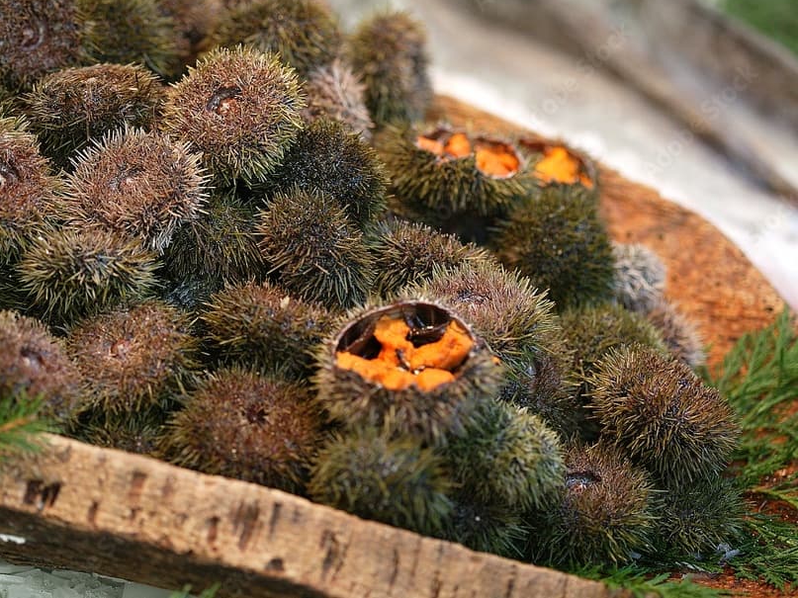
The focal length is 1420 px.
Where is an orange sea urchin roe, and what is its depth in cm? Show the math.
Pixel: (409, 357)
Edges: (337, 364), (471, 350)
Size in the image = √((471 − 337)² + (364 − 350)²) = 135 px
Physical size ≈ 5.1 cm
Distance = focal length × physical size / size in the image = 1420 × 5.1 / 135 = 53.6 cm
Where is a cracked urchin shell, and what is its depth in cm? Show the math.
Pixel: (407, 372)
Edges: (320, 368), (500, 376)
Size in the image = √((500 − 320)² + (376 − 368)²) = 180 px
Physical size ≈ 6.7 cm
Distance = focal length × physical size / size in the image = 1420 × 6.7 / 180 = 52.9 cm
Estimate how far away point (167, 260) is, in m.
0.584
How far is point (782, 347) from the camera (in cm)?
68.1
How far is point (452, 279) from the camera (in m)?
0.580
